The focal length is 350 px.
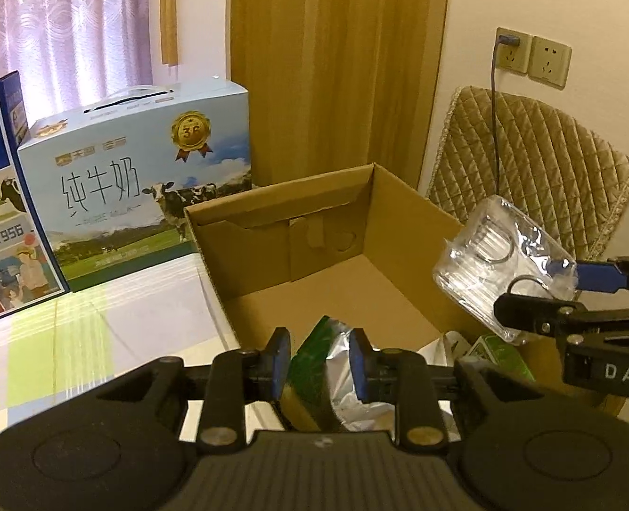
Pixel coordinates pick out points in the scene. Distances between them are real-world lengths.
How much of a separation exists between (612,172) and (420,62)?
45.2 centimetres

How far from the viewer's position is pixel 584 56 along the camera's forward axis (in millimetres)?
406

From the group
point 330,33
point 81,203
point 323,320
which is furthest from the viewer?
point 330,33

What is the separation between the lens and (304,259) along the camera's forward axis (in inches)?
15.54

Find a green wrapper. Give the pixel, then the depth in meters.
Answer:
(320, 373), 0.250 meters

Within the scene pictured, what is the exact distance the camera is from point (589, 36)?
1.241ft

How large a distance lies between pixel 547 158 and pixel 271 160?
495mm

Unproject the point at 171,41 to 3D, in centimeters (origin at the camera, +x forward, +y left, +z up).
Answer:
(65.8, 33.5, 49.3)

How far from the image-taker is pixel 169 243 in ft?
1.360

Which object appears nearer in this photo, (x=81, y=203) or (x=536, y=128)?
(x=81, y=203)

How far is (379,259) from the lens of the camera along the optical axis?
1.368ft

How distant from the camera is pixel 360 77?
1.943 feet

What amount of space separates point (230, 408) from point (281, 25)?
0.548 metres

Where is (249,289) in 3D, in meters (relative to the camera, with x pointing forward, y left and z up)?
(0.384, 0.072, -0.037)

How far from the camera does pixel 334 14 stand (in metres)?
0.488

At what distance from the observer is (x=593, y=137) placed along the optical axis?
42.6cm

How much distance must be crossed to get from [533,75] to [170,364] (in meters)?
0.726

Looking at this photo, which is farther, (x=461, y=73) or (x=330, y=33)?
(x=461, y=73)
